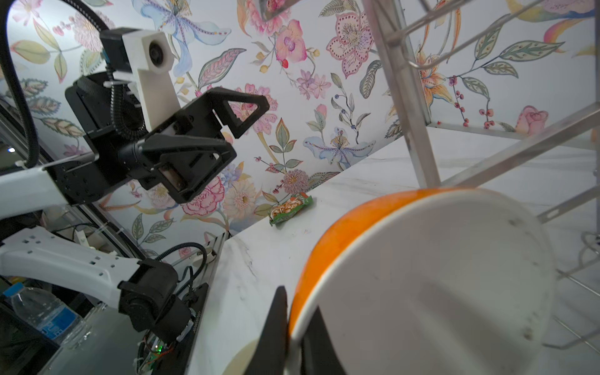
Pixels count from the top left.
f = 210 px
Query: Answer this for the image: point (x=412, y=116) closer to the camera than point (x=245, y=254)? Return a boolean.
Result: True
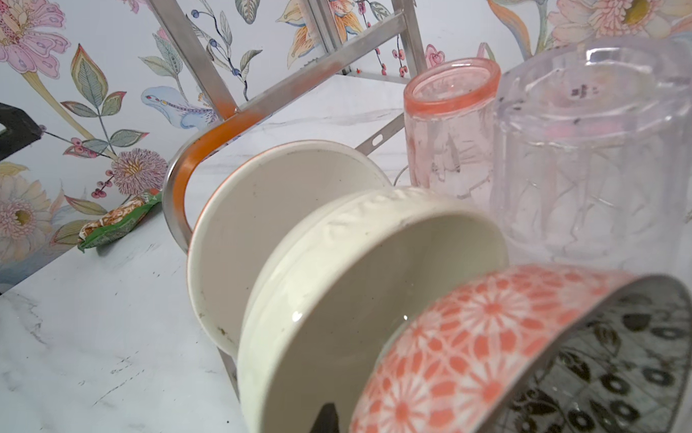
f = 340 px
Query: Answer this for the image: point (x=168, y=186) closer to the camera than point (x=106, y=195)? Return a boolean.
Result: True
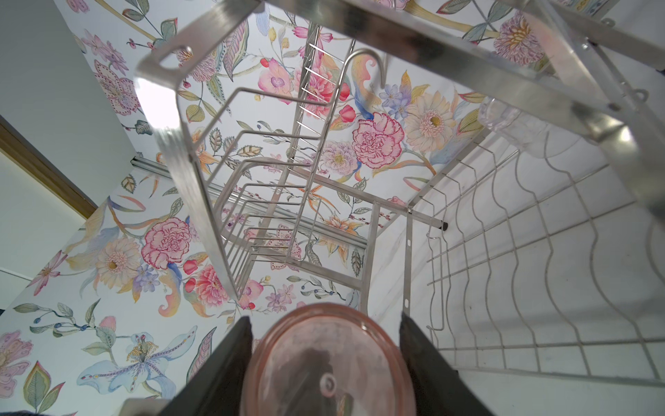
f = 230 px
Query: Answer this for the image: point (x=569, y=373) closer to the camera than point (x=213, y=95)? Return a boolean.
Result: True
